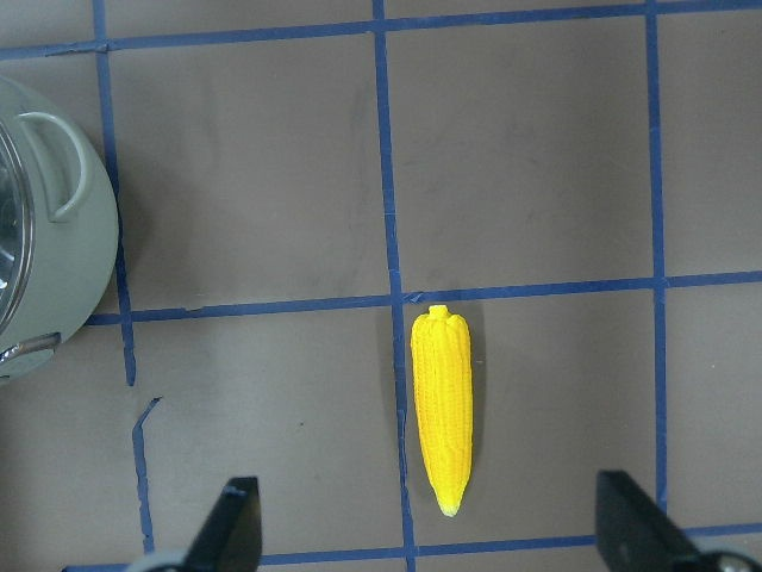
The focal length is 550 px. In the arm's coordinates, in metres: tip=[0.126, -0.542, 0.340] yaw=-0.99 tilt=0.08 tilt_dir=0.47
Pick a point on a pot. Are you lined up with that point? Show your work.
Pot: at (60, 227)
Spot straight below the gripper: (397, 343)
Offset right in the picture ~ -0.233 m
Offset up in the picture ~ 0.100 m
Picture right, in the arm's axes = (cos(yaw), sin(yaw)) = (cos(-0.99), sin(-0.99)) = (0.549, -0.836)
Picture up, in the arm's axes = (-sin(yaw), cos(yaw)) = (0.836, 0.549)
Move = offset right * picture right + offset up * picture up = -0.233 * (0.549, -0.836) + 0.100 * (0.836, 0.549) = (-0.044, 0.250) m
Target = tip + move = (0.126, -0.542) + (-0.044, 0.250) = (0.082, -0.292) m
Distance to move = sqrt((-0.044)**2 + 0.250**2) = 0.254 m
Lined up (within 0.02 m)? 0.254 >= 0.02, so no
